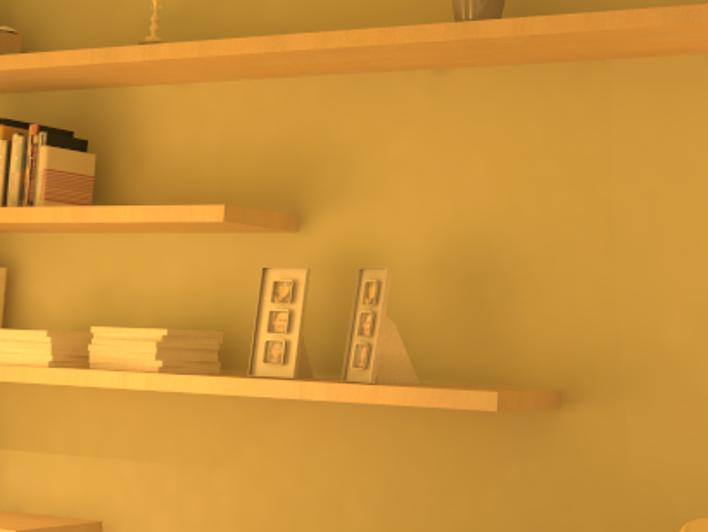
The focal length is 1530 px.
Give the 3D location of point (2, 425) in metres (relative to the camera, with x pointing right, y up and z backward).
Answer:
(-0.96, -0.43, -4.44)

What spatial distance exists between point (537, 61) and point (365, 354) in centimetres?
79

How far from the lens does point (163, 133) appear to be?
420 cm

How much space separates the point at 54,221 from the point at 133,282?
0.33 m

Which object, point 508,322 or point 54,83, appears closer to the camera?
point 508,322

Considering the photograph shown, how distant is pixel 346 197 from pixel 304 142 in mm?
198

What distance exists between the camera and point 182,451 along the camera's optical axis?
13.4 ft

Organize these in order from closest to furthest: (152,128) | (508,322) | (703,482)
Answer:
(703,482), (508,322), (152,128)

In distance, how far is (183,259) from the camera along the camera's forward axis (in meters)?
4.12

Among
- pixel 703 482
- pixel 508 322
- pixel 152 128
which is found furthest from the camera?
pixel 152 128

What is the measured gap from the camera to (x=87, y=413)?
427 centimetres

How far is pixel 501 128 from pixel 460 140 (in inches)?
4.5

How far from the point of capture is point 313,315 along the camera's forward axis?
153 inches

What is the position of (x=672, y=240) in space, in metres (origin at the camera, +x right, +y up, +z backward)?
(0.70, 0.05, -3.34)

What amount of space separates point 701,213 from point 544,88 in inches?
19.7

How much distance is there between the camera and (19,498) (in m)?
4.38

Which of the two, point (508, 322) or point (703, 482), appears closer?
point (703, 482)

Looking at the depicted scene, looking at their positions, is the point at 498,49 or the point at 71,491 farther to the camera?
the point at 71,491

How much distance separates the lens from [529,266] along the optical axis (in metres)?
3.54

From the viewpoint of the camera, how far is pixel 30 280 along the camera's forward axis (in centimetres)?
442

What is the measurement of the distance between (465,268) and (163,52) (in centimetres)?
92

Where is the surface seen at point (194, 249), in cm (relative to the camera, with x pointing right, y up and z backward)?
(-41, 5, -410)

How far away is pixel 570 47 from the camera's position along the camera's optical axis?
3.35 meters
